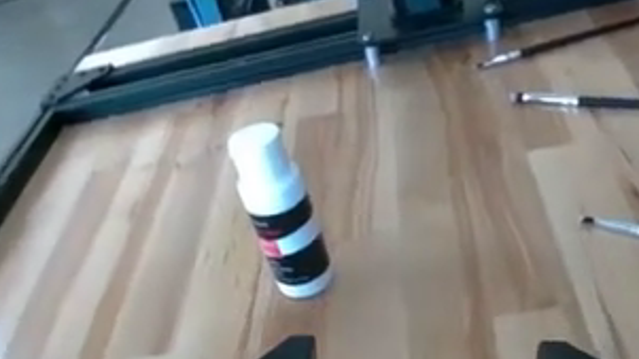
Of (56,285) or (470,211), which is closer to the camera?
(470,211)

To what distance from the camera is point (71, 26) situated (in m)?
4.065

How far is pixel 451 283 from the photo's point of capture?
37.0 cm

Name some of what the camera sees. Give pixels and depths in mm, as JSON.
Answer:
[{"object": "black-and-white small bottle", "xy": [283, 213], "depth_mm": 361}]

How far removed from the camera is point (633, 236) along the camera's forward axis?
0.360m

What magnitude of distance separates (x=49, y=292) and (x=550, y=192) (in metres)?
0.334

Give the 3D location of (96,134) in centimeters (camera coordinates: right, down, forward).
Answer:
(-20.6, -4.0, 66.4)

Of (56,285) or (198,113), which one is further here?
(198,113)

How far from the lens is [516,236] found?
387 mm

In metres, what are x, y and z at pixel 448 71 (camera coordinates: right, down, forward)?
(0.108, -0.089, 0.579)

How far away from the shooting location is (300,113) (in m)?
0.590

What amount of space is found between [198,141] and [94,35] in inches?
138.01

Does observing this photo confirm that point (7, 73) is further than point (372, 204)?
Yes

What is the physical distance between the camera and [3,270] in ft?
1.672

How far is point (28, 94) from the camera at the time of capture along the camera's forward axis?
3422 mm

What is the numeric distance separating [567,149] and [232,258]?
0.228 meters

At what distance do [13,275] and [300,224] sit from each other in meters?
0.249

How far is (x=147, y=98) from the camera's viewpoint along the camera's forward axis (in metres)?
0.681
